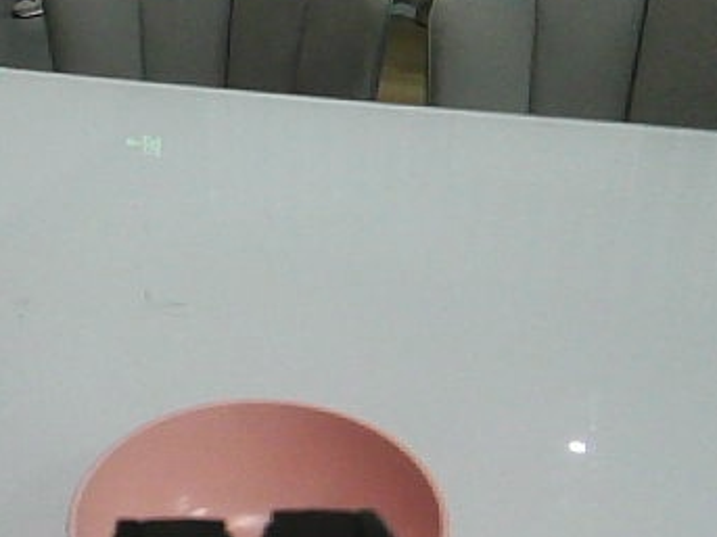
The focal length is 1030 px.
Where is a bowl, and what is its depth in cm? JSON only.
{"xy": [233, 462], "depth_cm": 42.1}
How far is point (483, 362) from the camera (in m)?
0.553
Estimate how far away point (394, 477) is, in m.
0.390
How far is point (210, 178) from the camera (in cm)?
78.3
